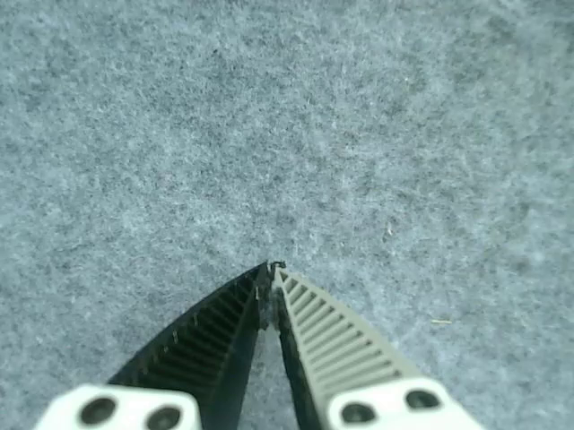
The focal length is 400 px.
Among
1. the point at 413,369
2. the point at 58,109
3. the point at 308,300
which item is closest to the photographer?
the point at 413,369

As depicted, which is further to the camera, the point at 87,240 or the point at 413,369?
the point at 87,240

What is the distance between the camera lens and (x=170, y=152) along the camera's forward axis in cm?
12.9

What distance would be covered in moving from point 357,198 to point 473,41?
0.055m

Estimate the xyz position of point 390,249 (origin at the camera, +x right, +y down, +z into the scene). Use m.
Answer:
(0.032, 0.011, 0.124)

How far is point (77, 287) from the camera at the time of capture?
0.446ft

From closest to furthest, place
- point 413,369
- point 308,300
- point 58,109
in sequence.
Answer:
1. point 413,369
2. point 308,300
3. point 58,109

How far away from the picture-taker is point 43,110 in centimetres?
13.0

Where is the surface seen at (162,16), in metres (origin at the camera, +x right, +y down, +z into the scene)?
(-0.038, -0.060, 0.123)

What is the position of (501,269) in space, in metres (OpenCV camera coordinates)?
(0.066, 0.017, 0.125)

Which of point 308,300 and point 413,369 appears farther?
point 308,300

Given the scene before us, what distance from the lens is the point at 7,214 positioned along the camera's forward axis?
135mm

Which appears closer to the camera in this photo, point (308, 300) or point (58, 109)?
point (308, 300)

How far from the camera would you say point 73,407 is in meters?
0.070

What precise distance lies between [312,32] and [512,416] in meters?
0.137

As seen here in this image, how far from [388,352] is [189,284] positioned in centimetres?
7.0

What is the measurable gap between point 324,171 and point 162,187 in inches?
2.04

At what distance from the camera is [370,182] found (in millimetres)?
123

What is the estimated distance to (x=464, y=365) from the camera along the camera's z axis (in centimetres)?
13.0

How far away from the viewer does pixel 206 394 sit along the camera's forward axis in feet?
0.264

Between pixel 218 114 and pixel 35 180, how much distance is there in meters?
0.065

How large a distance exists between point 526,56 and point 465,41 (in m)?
0.018

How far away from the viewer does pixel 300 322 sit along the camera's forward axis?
100 millimetres
